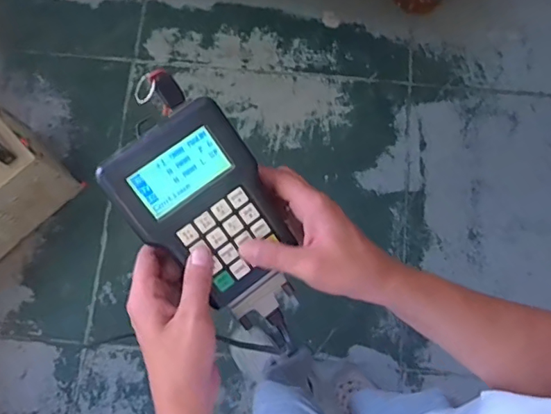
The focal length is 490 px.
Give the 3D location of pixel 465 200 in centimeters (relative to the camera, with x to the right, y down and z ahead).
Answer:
(59.9, -2.1, 153.0)

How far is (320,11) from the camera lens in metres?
1.667

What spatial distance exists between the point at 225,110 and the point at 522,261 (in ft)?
3.436

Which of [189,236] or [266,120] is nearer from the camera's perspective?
[189,236]

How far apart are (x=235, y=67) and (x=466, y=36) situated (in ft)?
2.568

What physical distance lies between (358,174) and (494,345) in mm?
1158

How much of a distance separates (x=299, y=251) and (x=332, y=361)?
3.782 feet

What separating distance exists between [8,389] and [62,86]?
3.038 feet

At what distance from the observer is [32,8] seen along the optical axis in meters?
1.699

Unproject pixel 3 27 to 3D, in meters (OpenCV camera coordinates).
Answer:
(-0.929, -0.615, 1.685)

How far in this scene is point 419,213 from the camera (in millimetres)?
1519

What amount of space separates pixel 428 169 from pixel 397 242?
25.6cm

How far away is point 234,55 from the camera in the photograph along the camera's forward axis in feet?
5.342

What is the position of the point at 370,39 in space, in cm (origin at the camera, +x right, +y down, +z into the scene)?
(32.5, -57.3, 165.1)

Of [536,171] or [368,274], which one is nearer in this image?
[368,274]

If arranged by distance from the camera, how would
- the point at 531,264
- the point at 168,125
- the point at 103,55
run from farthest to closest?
the point at 103,55 > the point at 531,264 > the point at 168,125

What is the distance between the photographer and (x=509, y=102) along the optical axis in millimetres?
1586

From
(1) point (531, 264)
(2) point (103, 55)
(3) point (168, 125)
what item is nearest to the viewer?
(3) point (168, 125)

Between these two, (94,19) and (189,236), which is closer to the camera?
(189,236)

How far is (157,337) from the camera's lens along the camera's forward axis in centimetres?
36.4

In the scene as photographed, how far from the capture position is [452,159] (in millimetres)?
1552

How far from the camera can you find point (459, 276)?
1483 millimetres

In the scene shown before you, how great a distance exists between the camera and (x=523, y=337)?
0.422 meters
